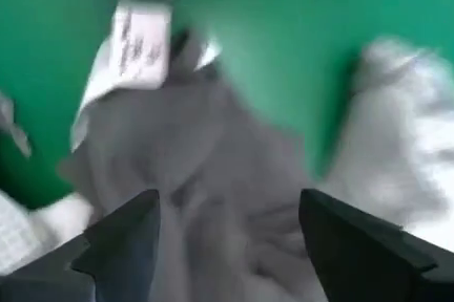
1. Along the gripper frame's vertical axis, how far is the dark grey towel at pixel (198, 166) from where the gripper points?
down 0.030 m
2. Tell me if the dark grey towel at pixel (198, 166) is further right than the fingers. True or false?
false
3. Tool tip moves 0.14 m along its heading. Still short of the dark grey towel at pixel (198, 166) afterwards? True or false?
false
